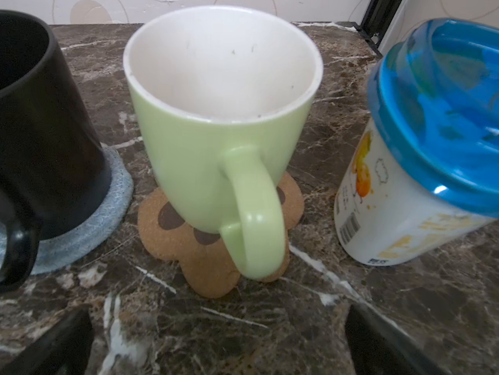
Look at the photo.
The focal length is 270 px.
* **jaw alignment to the light green cup at column 224, row 68:** right 4mm, up 68mm
* **side offset from the fingertips to the paw-shaped coaster at column 171, row 239:** left 30mm
* **forward fingertip travel left to the paw-shaped coaster at column 171, row 239:** 74mm
